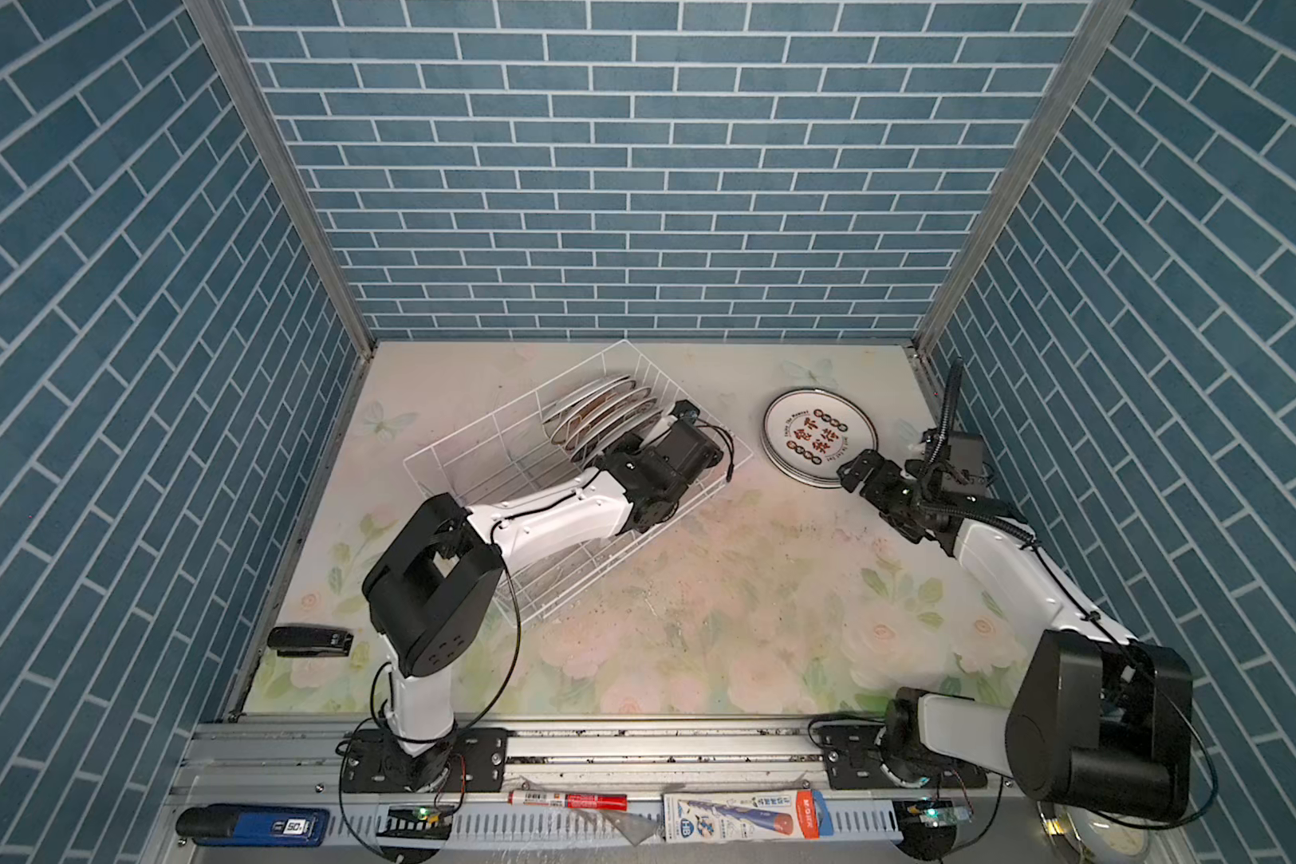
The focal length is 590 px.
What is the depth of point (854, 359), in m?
1.222
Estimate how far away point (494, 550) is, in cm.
48.9
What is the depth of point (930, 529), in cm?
65.1
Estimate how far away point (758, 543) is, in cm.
95.6
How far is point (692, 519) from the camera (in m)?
0.977
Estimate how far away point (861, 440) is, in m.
1.038
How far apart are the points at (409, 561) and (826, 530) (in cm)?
70.4
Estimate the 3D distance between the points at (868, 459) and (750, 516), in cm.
23.5
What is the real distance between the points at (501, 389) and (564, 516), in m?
0.637
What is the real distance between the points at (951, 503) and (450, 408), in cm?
84.8
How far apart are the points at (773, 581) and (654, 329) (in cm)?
57.8
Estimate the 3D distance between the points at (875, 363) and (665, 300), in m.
0.457
